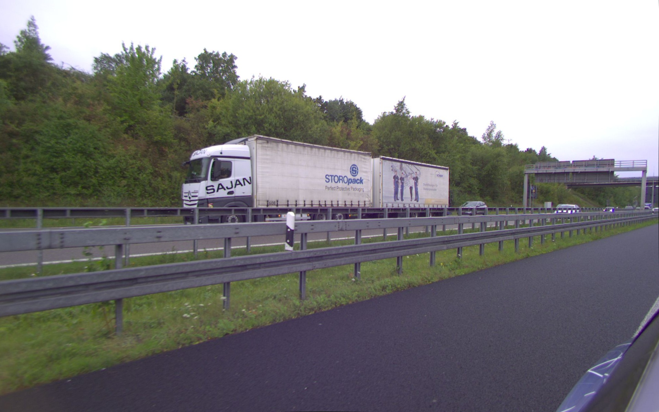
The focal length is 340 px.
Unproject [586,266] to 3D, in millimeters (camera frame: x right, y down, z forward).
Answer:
(6318, 1504, 8242)

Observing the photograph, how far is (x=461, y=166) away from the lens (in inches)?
1978

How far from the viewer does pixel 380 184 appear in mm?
20879

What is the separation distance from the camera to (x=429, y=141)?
49125 millimetres

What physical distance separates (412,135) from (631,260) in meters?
41.6

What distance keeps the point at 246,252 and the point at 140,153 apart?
72.0ft

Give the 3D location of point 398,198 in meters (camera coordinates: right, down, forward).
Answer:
(4.69, -0.22, 21.69)

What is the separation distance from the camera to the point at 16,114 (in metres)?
22.3

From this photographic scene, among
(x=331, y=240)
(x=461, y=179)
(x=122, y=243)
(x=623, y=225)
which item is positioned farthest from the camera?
(x=461, y=179)

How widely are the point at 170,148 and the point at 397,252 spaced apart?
95.2 feet

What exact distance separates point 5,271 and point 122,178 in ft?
65.9

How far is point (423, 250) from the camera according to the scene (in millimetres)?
7221

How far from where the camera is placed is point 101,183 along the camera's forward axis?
2340cm

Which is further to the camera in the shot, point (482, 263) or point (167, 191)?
point (167, 191)

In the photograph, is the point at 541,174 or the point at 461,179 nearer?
the point at 461,179

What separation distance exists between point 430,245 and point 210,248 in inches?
201

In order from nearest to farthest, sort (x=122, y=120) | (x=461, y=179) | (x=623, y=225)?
(x=623, y=225)
(x=122, y=120)
(x=461, y=179)

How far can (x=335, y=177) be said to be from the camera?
18.1 metres

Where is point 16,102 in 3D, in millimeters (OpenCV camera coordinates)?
(-20488, -6356, 22618)

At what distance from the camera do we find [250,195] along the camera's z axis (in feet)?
48.4

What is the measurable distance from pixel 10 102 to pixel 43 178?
27.1 ft

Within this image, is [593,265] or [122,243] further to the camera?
[593,265]

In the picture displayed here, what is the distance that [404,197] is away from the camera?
22174mm
